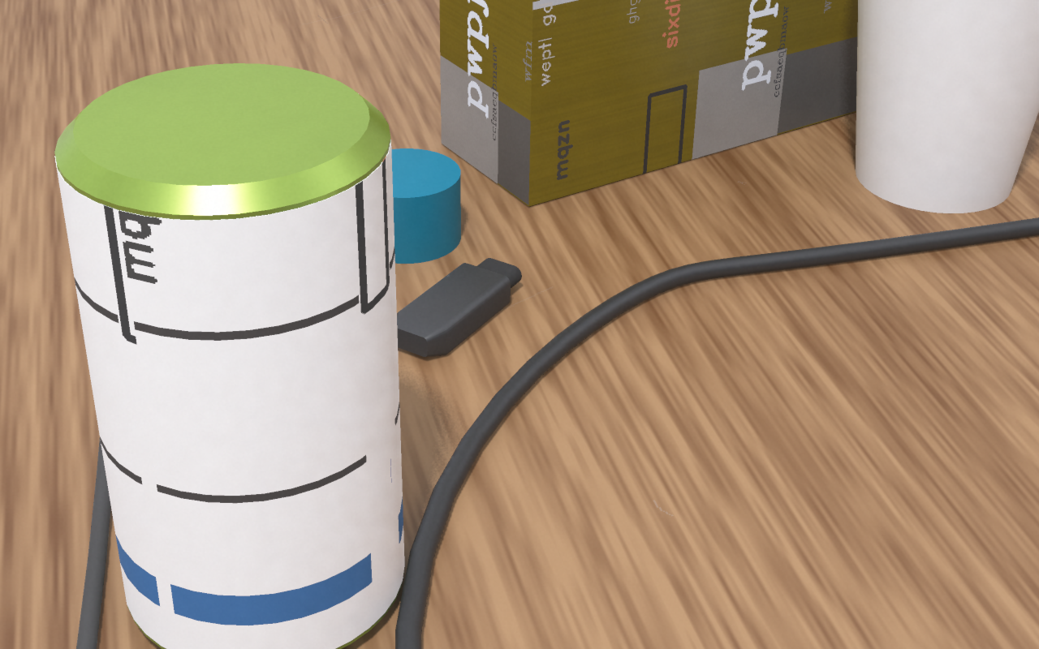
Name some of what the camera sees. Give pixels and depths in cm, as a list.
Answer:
- plug (455, 307): 45.8 cm

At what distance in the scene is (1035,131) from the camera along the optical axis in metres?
0.597

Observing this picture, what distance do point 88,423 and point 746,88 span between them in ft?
0.901

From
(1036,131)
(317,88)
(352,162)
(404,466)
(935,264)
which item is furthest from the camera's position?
(1036,131)

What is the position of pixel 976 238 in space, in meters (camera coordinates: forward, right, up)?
(0.515, 0.154, 0.029)

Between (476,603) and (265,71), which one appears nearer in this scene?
(265,71)

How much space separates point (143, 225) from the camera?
28.1 centimetres

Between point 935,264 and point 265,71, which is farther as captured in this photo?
point 935,264

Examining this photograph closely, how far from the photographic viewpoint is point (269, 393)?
301 millimetres

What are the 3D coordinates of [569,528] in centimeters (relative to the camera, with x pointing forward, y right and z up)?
(38.9, 1.3, -5.2)

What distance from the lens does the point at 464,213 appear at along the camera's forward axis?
20.94 inches

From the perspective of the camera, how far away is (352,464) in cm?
32.3

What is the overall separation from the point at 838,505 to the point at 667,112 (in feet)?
0.653

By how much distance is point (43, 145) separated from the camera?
57.3 cm

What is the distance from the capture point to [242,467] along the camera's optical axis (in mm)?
309

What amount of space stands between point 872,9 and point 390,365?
0.265 metres

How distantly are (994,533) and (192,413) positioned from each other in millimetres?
208

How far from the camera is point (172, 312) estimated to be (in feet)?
0.953
